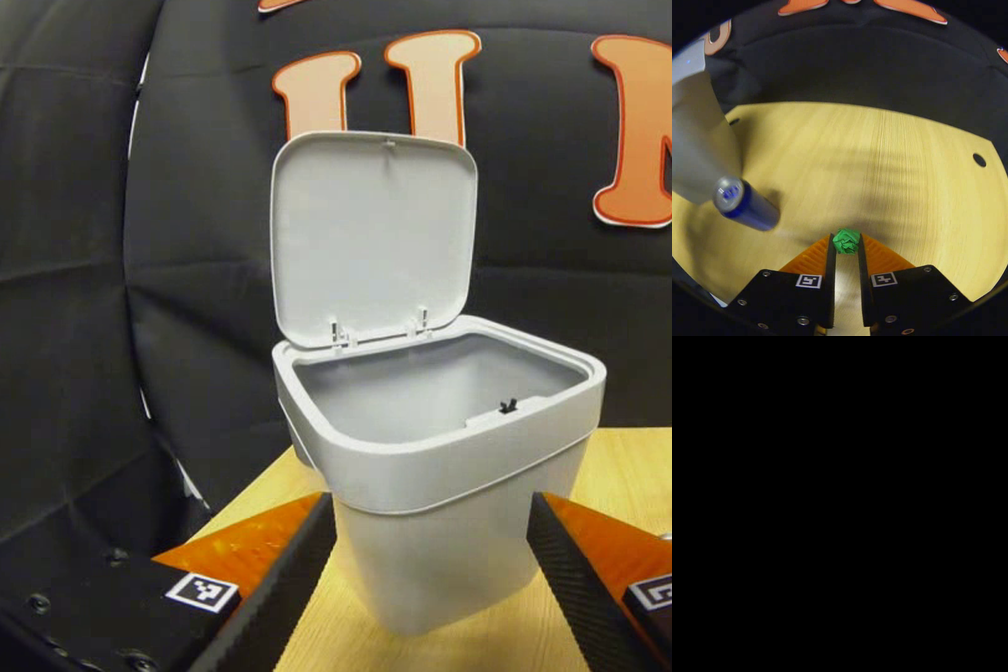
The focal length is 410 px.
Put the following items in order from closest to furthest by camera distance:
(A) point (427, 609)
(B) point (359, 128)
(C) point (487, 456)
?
(C) point (487, 456), (A) point (427, 609), (B) point (359, 128)

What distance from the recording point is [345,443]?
0.199m

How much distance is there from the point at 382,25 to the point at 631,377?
74.7 centimetres

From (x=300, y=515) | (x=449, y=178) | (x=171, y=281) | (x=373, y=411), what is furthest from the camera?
(x=171, y=281)

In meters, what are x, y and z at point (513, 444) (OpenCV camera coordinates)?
(0.101, 0.076, 0.208)

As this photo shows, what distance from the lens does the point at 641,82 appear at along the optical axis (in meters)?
0.297

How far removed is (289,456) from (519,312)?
18.04 inches

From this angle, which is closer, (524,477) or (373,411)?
(524,477)

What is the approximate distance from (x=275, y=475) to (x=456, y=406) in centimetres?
32.9

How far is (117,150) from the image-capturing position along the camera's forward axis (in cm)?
59.6

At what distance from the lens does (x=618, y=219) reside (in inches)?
15.49

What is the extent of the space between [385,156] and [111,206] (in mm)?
566

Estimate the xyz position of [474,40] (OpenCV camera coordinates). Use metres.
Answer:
(0.156, -0.458, 0.367)

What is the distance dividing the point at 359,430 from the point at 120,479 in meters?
0.545

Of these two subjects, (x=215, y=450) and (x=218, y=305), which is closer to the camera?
(x=218, y=305)

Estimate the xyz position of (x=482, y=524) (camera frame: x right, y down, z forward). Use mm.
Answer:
(90, 147, 226)

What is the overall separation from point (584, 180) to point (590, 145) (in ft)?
0.189

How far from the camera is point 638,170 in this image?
35.4 cm

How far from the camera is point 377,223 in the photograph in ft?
1.149

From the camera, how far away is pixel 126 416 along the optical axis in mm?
673

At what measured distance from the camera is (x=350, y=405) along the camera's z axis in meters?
0.401

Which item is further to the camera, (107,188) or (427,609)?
(107,188)

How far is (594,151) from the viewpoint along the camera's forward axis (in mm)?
375
